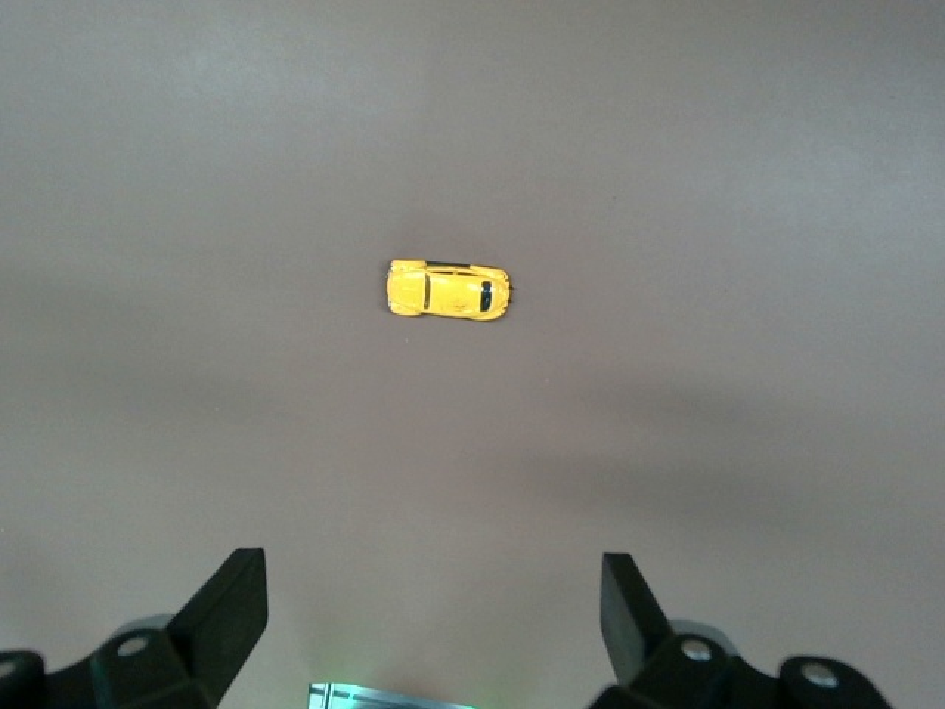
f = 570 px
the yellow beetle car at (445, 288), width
5 centimeters
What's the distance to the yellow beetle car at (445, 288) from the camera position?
48 centimeters
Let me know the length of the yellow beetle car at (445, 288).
11 centimeters
